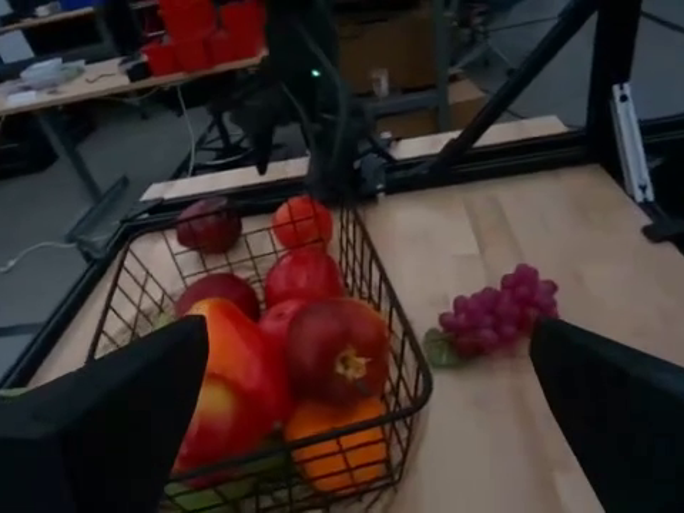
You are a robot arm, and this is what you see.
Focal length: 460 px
**Please report the distance between the lens and the spot at (250, 53). (Unit: cm) Reply in plain English.**
The estimated depth of the spot at (250, 53) from the camera is 215.8 centimeters.

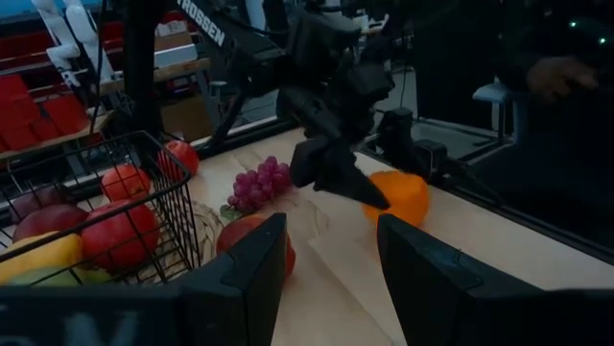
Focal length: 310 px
**Please report the distance between the lens and the spot at (310, 323). (Unit: cm) Reply in plain English.**
The estimated depth of the spot at (310, 323) from the camera is 28.9 centimeters.

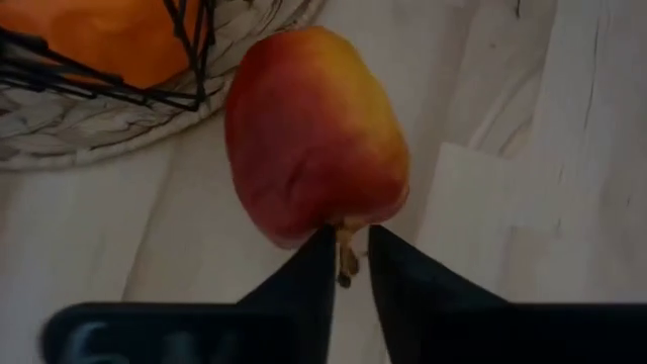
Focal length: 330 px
**Please report the distance between the lens and the spot at (578, 219). (Unit: cm) Reply in plain English.**
The estimated depth of the spot at (578, 219) from the camera is 18.4 centimeters.

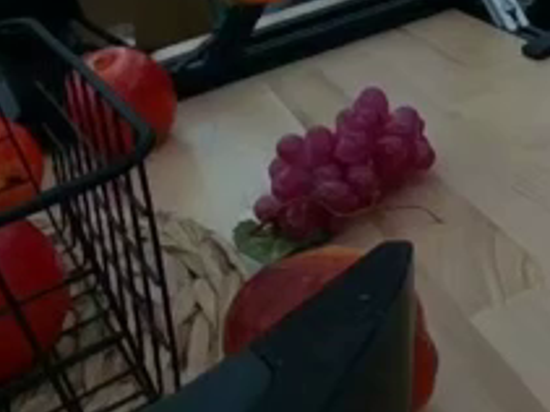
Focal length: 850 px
**Please report the distance between the lens and the spot at (222, 69). (Unit: cm) Reply in plain English.**
The estimated depth of the spot at (222, 69) from the camera is 77.9 centimeters.

